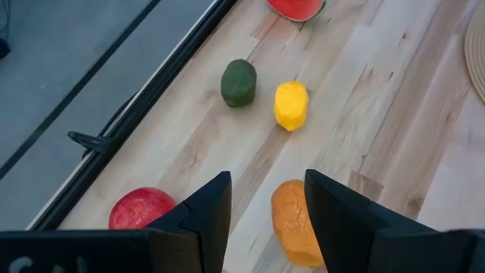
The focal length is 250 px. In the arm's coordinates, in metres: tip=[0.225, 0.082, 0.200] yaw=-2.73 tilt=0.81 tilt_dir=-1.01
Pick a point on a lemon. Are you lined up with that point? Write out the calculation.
Lemon: pixel (292, 105)
Where the gripper would land if lowered vertically: (280, 224)
Offset right in the picture ~ 0.025 m
Offset up in the picture ~ 0.146 m
Picture right, in the arm's axes = (cos(yaw), sin(yaw)) = (cos(-2.73), sin(-2.73)) = (-0.916, -0.400)
Picture up, in the arm's axes = (-sin(yaw), cos(yaw)) = (0.400, -0.916)
Move = offset right * picture right + offset up * picture up = 0.025 * (-0.916, -0.400) + 0.146 * (0.400, -0.916) = (0.035, -0.144) m
Goal = tip + move = (0.225, 0.082) + (0.035, -0.144) = (0.260, -0.062) m
Length of the move = sqrt(0.035**2 + (-0.144)**2) = 0.148 m
Lined up (within 0.02 m)? 0.148 >= 0.02, so no
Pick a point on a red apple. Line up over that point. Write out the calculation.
Red apple: pixel (142, 210)
Where the gripper would land if lowered vertically: (280, 224)
Offset right in the picture ~ -0.149 m
Offset up in the picture ~ 0.016 m
Picture right, in the arm's axes = (cos(yaw), sin(yaw)) = (cos(-2.73), sin(-2.73)) = (-0.916, -0.400)
Picture up, in the arm's axes = (-sin(yaw), cos(yaw)) = (0.400, -0.916)
Move = offset right * picture right + offset up * picture up = -0.149 * (-0.916, -0.400) + 0.016 * (0.400, -0.916) = (0.143, 0.045) m
Goal = tip + move = (0.225, 0.082) + (0.143, 0.045) = (0.368, 0.127) m
Length of the move = sqrt(0.143**2 + 0.045**2) = 0.150 m
Lined up before the move (within 0.02 m)? 0.150 >= 0.02, so no
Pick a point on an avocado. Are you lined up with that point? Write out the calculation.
Avocado: pixel (239, 82)
Where the gripper would land if lowered vertically: (280, 224)
Offset right in the picture ~ -0.045 m
Offset up in the picture ~ 0.192 m
Picture right, in the arm's axes = (cos(yaw), sin(yaw)) = (cos(-2.73), sin(-2.73)) = (-0.916, -0.400)
Picture up, in the arm's axes = (-sin(yaw), cos(yaw)) = (0.400, -0.916)
Move = offset right * picture right + offset up * picture up = -0.045 * (-0.916, -0.400) + 0.192 * (0.400, -0.916) = (0.118, -0.158) m
Goal = tip + move = (0.225, 0.082) + (0.118, -0.158) = (0.343, -0.076) m
Length of the move = sqrt(0.118**2 + (-0.158)**2) = 0.197 m
Lined up (within 0.02 m)? 0.197 >= 0.02, so no
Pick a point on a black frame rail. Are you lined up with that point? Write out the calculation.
Black frame rail: pixel (137, 114)
Where the gripper would land if lowered vertically: (280, 224)
Offset right in the picture ~ -0.220 m
Offset up in the picture ~ 0.180 m
Picture right, in the arm's axes = (cos(yaw), sin(yaw)) = (cos(-2.73), sin(-2.73)) = (-0.916, -0.400)
Picture up, in the arm's axes = (-sin(yaw), cos(yaw)) = (0.400, -0.916)
Move = offset right * picture right + offset up * picture up = -0.220 * (-0.916, -0.400) + 0.180 * (0.400, -0.916) = (0.274, -0.077) m
Goal = tip + move = (0.225, 0.082) + (0.274, -0.077) = (0.499, 0.005) m
Length of the move = sqrt(0.274**2 + (-0.077)**2) = 0.285 m
Lined up (within 0.02 m)? 0.285 >= 0.02, so no
